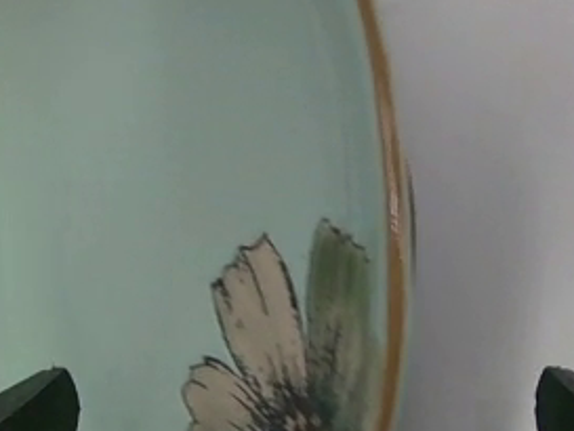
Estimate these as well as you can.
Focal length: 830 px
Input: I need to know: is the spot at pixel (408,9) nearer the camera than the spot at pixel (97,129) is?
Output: no
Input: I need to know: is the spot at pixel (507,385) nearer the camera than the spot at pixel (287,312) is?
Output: no
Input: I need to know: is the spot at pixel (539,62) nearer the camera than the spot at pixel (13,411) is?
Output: no
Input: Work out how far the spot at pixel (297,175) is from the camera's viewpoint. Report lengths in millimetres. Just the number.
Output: 151
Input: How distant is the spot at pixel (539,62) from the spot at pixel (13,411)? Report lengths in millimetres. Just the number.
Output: 179
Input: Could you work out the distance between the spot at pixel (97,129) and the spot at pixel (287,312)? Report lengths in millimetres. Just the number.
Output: 82
